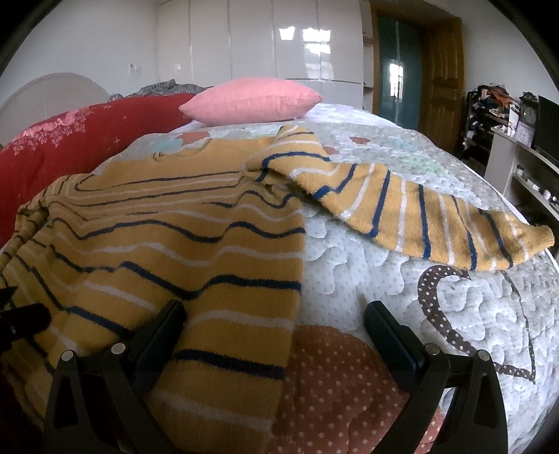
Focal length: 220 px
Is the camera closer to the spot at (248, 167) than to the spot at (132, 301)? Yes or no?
no

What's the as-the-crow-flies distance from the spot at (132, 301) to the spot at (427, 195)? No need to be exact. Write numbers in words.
ten inches

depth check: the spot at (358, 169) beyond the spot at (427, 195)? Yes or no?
yes

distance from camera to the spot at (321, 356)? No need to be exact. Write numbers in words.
three inches

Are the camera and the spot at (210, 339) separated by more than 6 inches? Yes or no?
no

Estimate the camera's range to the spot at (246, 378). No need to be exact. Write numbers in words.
three inches

